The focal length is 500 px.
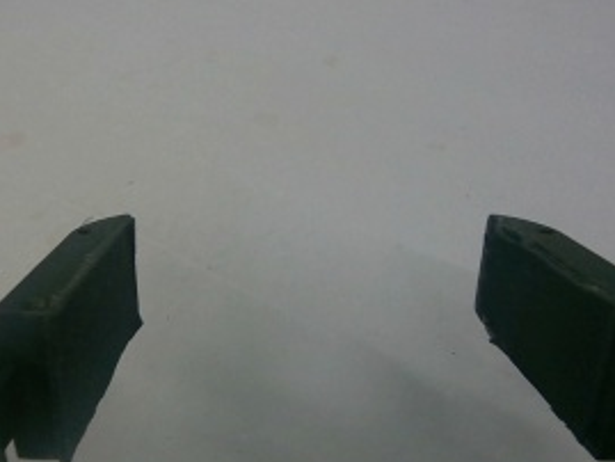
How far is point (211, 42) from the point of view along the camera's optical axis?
0.205 meters

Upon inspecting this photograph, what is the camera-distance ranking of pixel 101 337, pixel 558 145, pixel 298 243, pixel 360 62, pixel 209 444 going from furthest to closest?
pixel 360 62 > pixel 558 145 > pixel 298 243 > pixel 209 444 > pixel 101 337

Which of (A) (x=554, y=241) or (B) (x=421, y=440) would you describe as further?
(B) (x=421, y=440)

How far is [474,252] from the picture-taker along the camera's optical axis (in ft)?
0.466

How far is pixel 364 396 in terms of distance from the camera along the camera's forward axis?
4.55 inches

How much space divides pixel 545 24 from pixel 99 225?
0.211 metres

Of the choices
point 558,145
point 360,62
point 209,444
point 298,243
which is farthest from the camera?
point 360,62

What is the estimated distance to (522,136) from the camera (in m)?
0.173

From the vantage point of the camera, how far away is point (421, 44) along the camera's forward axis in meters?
0.206

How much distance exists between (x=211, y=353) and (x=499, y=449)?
0.067 metres

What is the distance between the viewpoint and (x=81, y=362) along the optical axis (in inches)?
2.69

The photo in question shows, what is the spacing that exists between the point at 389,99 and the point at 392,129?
0.017 m

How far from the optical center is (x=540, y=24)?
0.717 ft

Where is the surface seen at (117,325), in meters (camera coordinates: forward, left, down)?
(0.082, 0.032, 0.016)

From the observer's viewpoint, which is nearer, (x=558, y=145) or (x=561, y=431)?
(x=561, y=431)

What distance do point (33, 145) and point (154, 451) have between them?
0.374 feet

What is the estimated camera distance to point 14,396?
61 mm

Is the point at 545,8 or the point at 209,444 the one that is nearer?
the point at 209,444

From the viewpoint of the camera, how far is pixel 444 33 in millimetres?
212

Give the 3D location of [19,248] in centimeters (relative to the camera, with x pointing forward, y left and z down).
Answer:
(13.6, 8.3, 0.5)

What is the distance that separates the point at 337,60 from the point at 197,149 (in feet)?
0.236

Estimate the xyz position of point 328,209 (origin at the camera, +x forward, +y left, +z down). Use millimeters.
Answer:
(150, -6, -7)

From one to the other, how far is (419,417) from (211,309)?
0.055 m
